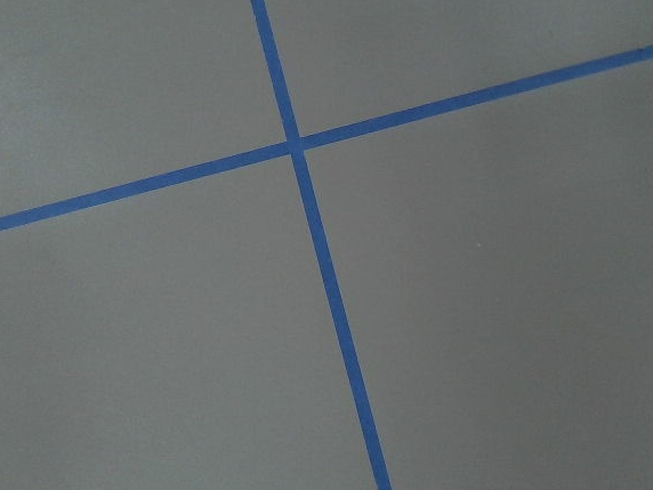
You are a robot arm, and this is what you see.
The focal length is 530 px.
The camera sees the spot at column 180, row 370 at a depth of 38.6 centimeters.
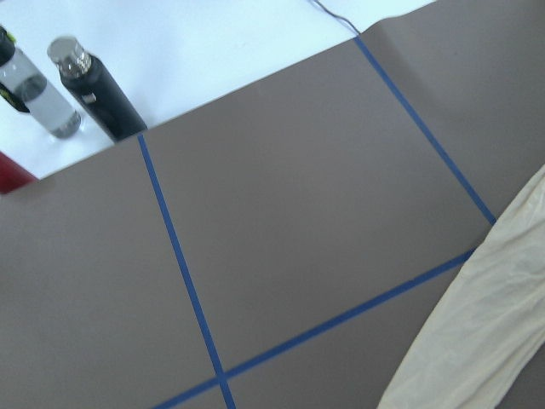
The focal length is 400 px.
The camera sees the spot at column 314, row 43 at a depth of 82.6 centimeters.
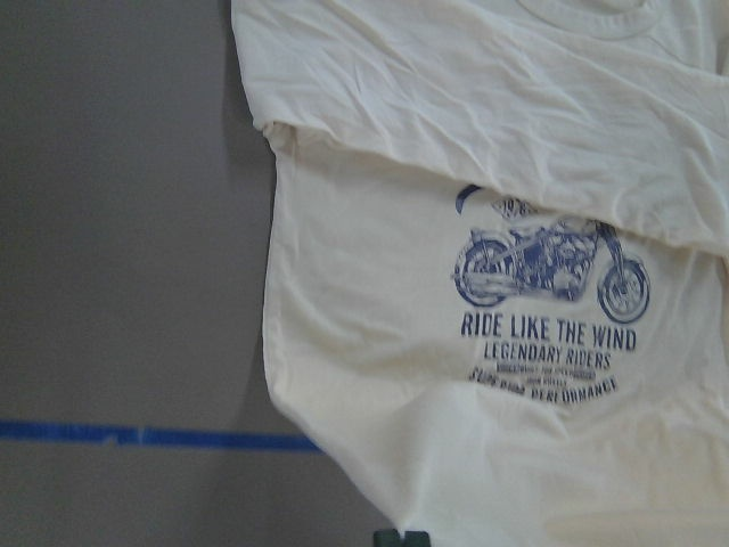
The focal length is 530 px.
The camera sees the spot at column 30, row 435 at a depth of 30.2 centimeters.
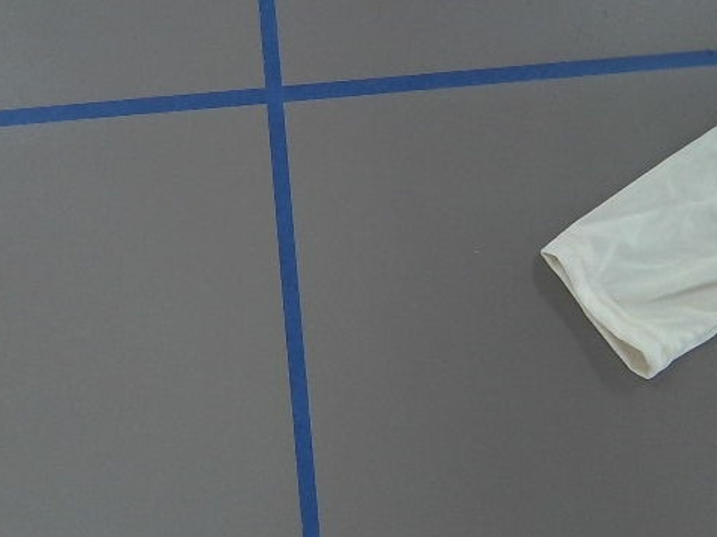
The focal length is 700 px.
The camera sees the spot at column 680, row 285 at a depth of 41.7 centimeters.
